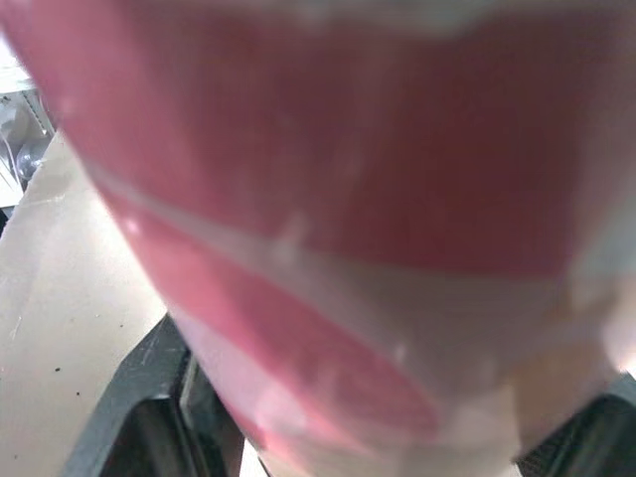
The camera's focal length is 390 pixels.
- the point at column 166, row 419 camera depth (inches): 2.4
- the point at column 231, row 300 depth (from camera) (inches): 2.2
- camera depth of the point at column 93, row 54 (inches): 1.8
